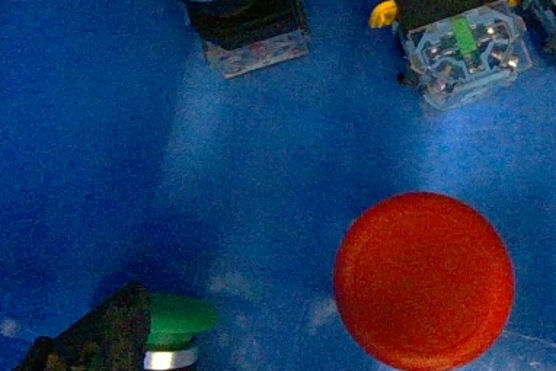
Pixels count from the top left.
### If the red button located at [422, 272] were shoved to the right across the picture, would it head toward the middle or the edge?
The edge.

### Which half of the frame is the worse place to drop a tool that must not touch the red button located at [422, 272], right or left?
Right.

